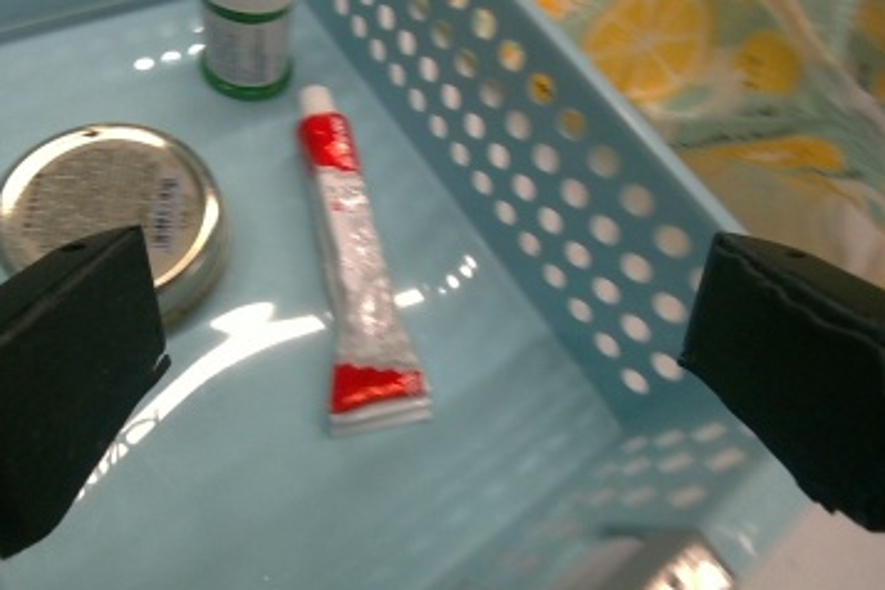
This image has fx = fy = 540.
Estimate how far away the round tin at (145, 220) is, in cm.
16.4
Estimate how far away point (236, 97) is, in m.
0.224
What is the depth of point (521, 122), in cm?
17.5
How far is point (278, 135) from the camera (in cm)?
22.2
